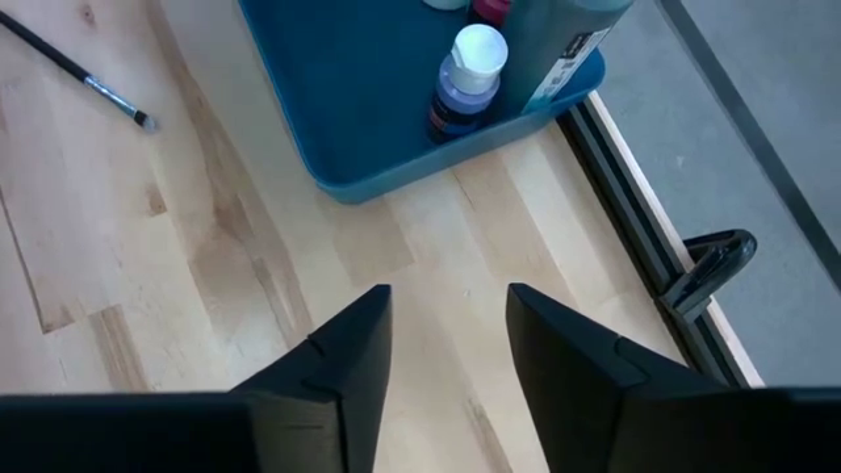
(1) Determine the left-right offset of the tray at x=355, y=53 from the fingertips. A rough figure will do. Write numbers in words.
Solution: Six centimetres to the left
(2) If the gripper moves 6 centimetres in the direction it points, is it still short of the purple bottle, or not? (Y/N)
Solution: Y
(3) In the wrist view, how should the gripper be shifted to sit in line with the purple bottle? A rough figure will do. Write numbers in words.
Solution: One centimetre to the right, six centimetres up
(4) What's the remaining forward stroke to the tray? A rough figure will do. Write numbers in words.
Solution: Twenty-four centimetres
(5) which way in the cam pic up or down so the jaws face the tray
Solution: Up
